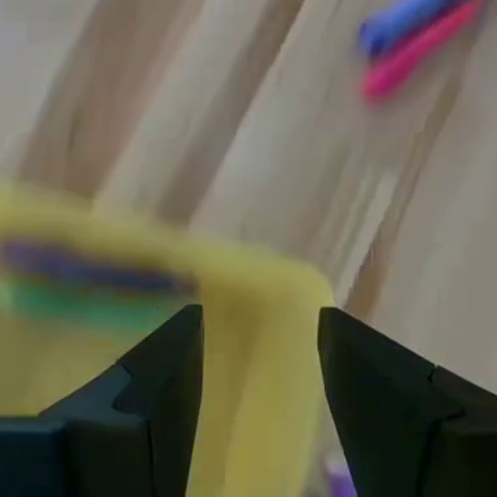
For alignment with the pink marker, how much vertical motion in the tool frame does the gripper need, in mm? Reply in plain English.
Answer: A correction of 64mm up.
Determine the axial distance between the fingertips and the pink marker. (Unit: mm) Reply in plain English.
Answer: 159mm from the fingertips.
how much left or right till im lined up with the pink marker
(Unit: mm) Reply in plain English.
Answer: Roughly 75mm to the right for the pink marker.
